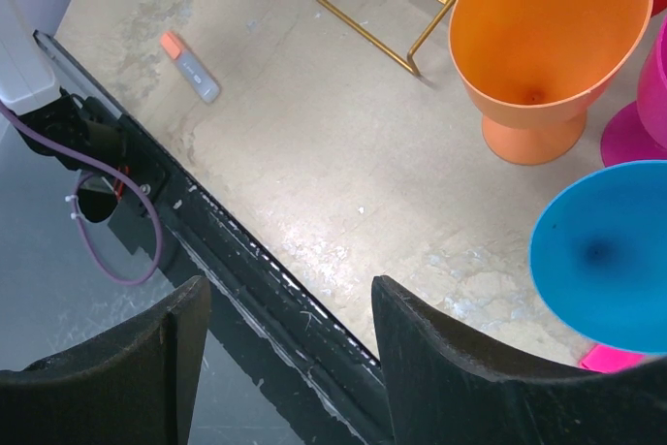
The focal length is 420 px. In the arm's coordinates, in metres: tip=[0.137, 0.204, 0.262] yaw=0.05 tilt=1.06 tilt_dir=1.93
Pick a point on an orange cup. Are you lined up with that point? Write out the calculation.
Orange cup: pixel (539, 52)
Going straight down, the gripper lands at: (432, 278)
Gap right in the image ≈ 0.088 m
Gap up in the image ≈ 0.142 m
Image right, in the arm's axes = (cos(yaw), sin(yaw)) = (cos(0.05), sin(0.05)) = (0.999, 0.050)
Image up, in the arm's axes = (-sin(yaw), cos(yaw)) = (-0.050, 0.999)
Move = gap right * image right + gap up * image up = 0.088 * (0.999, 0.050) + 0.142 * (-0.050, 0.999) = (0.081, 0.146) m
Target = tip + move = (0.137, 0.204) + (0.081, 0.146) = (0.218, 0.350) m
Distance to move = sqrt(0.081^2 + 0.146^2) = 0.167 m
Lined up (within 0.02 m)? 0.167 >= 0.02, so no
